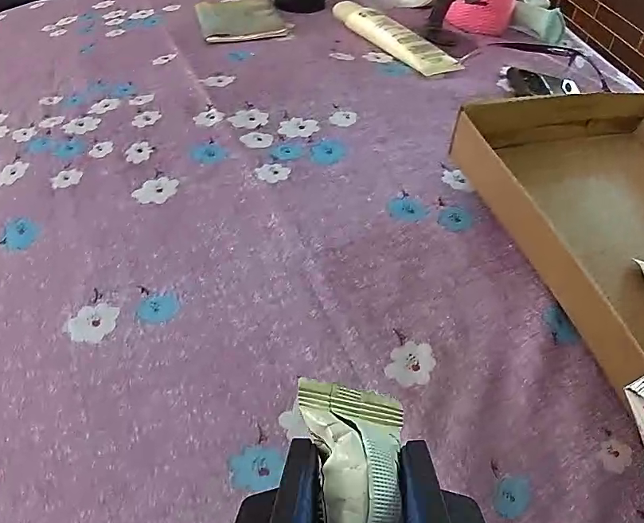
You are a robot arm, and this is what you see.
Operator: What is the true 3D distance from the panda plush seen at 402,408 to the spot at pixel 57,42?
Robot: I can't tell, because I don't see any panda plush.
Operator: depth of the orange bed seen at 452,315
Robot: I can't spot any orange bed.
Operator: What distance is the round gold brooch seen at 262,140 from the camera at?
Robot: This photo doesn't show any round gold brooch.
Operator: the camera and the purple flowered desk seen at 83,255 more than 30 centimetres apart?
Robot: no
